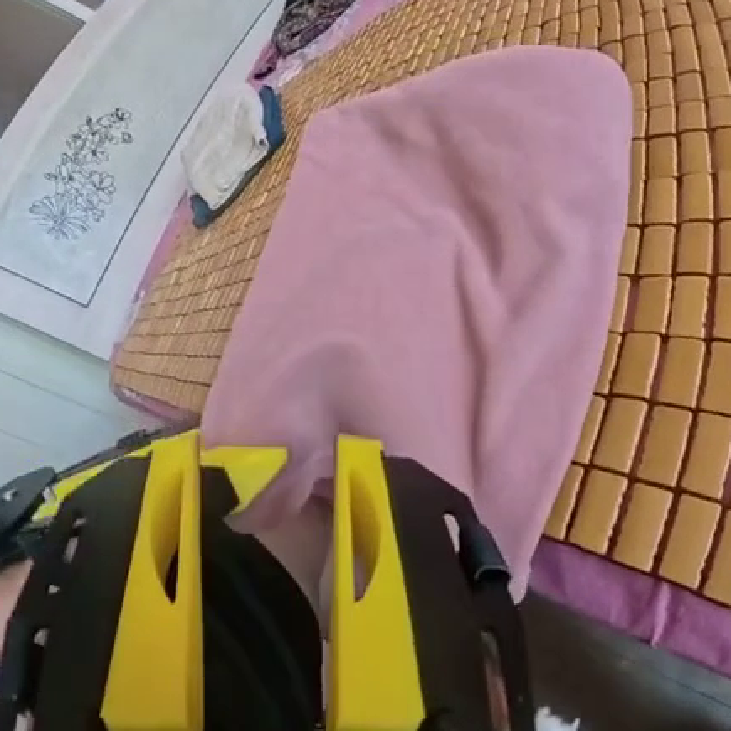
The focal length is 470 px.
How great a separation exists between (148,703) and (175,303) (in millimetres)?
886

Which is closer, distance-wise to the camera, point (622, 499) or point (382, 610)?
point (382, 610)

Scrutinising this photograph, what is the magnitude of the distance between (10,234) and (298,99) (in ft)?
2.599

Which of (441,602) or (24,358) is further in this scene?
(24,358)

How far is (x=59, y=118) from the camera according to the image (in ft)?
3.360

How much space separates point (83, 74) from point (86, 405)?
986 mm

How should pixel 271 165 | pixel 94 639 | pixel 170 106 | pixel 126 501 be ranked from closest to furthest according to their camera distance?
pixel 94 639, pixel 126 501, pixel 271 165, pixel 170 106

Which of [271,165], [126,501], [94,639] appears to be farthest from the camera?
[271,165]

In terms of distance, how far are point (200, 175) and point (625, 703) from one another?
1.170 m

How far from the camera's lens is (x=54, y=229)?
1.033 meters

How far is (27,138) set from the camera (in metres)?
0.979

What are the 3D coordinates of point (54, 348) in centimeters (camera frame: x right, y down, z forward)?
(-85.9, -7.3, 112.5)

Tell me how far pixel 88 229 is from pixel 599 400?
1253 millimetres

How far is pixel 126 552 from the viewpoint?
7.2cm

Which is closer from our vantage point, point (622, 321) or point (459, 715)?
point (459, 715)

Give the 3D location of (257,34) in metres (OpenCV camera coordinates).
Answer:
(-0.293, -1.116, 1.354)

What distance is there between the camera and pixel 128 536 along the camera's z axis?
0.245 feet

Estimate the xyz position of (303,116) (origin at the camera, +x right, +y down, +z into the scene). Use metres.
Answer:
(-0.096, -0.467, 0.823)

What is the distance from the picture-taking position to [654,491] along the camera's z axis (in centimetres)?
19.9

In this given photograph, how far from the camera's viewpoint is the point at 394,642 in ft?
0.214

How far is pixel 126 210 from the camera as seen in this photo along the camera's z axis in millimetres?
1140

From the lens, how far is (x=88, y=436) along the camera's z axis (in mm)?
1225
